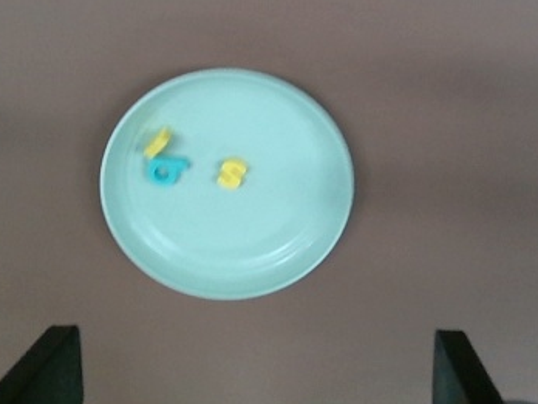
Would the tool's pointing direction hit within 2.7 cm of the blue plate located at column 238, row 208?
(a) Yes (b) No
(b)
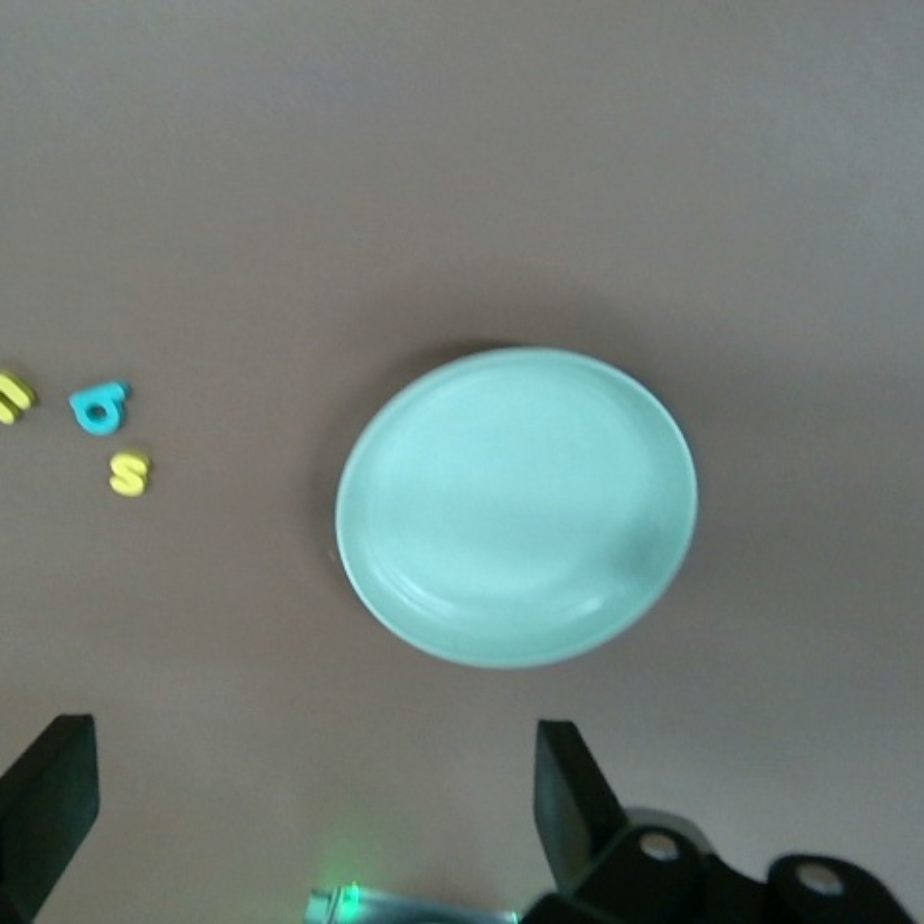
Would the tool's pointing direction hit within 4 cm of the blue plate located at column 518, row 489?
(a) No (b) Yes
(a)
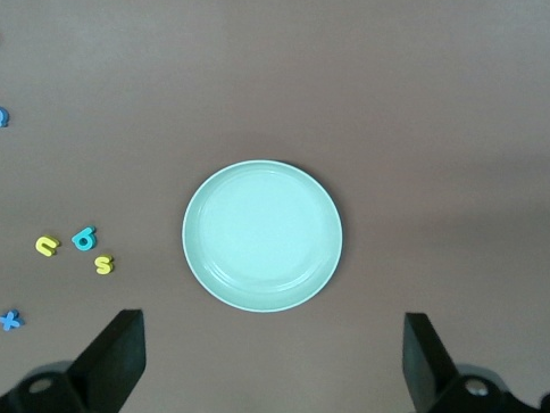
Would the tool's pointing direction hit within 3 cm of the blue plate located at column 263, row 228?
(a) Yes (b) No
(b)
